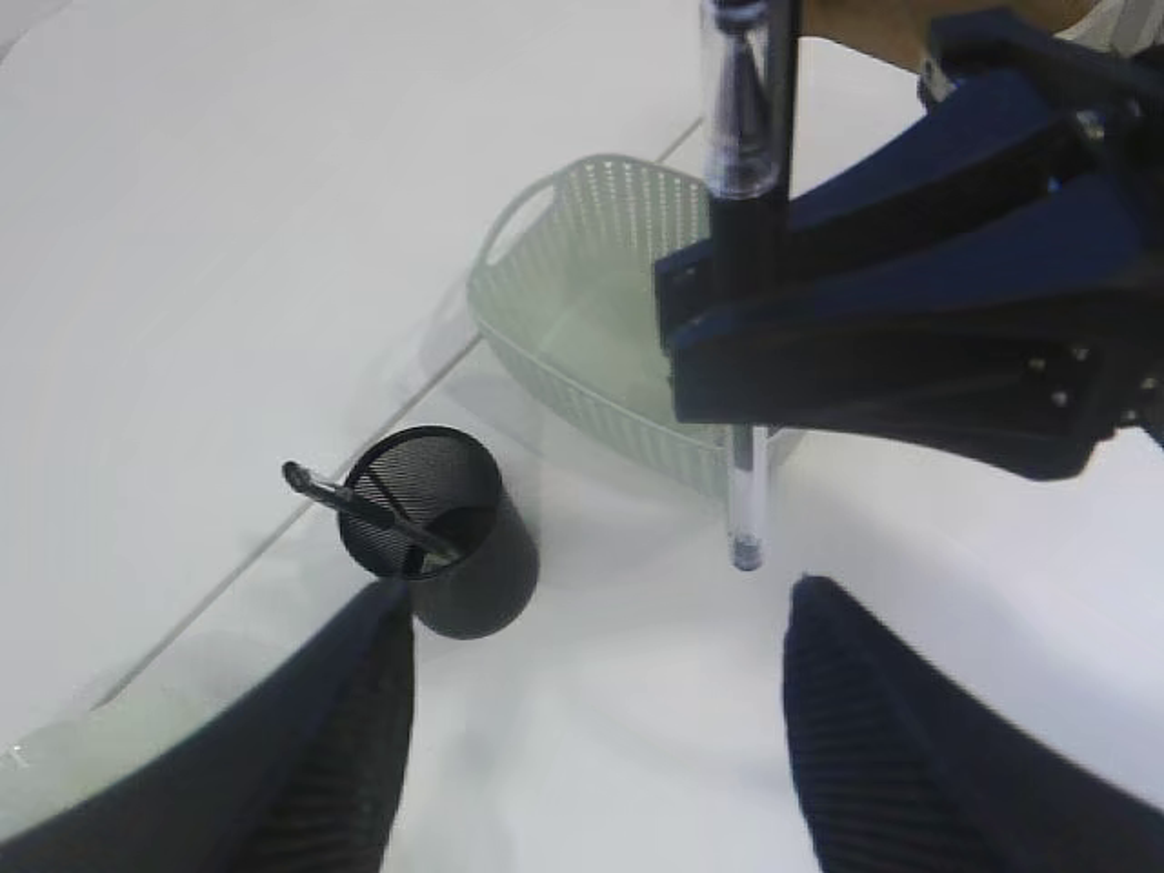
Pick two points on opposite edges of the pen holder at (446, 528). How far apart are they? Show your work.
Real size ≈ 12.3 cm
Edge pixels: (365, 455), (528, 601)
Size in pixels = √((528 − 365)² + (601 − 455)²) = 219 px
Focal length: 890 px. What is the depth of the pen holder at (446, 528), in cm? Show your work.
Distance from the camera = focal length × real size ÷ size in pixels = 890 × 12.3 ÷ 219 = 50.0 cm
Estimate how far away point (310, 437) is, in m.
0.590
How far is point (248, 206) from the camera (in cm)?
70.5
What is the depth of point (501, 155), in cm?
69.9
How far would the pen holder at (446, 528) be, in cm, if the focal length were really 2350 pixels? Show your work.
Distance from the camera = focal length × real size ÷ size in pixels = 2350 × 12.3 ÷ 219 = 132.0 cm
